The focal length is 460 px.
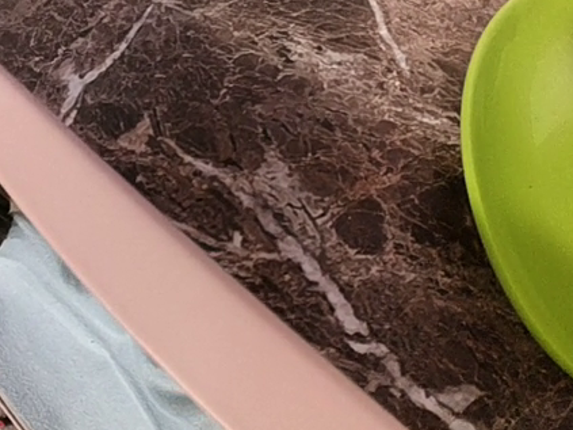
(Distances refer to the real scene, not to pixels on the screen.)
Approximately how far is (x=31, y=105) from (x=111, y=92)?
0.10 meters

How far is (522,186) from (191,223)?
0.11 meters

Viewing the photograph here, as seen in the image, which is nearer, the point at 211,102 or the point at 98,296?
the point at 98,296

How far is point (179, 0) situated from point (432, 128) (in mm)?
112

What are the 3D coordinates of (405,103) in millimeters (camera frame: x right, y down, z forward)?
(40, -37, 150)

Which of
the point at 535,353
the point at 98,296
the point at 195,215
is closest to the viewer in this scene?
the point at 98,296

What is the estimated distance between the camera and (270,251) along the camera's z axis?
0.14 metres

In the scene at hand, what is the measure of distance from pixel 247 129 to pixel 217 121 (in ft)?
0.04

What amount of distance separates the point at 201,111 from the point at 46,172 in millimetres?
97

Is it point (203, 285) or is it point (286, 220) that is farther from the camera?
point (286, 220)

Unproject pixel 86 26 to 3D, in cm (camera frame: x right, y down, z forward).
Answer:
(-8.6, -8.3, 17.8)

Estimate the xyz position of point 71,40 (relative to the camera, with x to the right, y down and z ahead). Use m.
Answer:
(-0.092, -0.077, 0.178)

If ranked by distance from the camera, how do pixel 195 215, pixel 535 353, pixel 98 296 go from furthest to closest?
pixel 195 215
pixel 535 353
pixel 98 296

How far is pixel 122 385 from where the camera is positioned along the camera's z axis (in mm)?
133

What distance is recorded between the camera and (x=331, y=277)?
13.8 centimetres

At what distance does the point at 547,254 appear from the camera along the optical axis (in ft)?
0.41

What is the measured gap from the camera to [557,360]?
10.6cm

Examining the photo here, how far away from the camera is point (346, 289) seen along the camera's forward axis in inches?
5.38

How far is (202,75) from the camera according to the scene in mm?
162

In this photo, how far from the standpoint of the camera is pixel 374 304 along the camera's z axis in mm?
135

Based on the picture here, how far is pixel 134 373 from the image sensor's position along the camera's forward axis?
13.3 centimetres

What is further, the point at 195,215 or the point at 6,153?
the point at 195,215

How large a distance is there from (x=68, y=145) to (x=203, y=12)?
12.3cm
